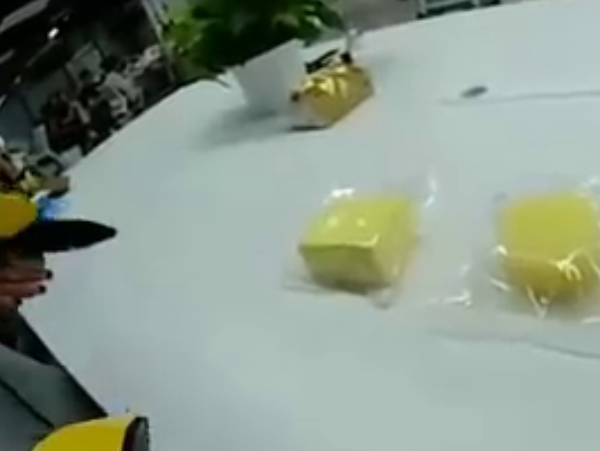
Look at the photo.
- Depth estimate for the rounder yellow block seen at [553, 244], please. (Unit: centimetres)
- 28 cm.
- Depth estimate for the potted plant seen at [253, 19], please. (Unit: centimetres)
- 84 cm.
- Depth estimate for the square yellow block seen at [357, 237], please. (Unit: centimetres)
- 38 cm.
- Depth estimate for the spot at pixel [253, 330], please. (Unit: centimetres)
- 42 cm.
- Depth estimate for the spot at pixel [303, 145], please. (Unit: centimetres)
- 75 cm.
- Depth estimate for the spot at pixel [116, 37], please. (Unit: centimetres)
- 575 cm.
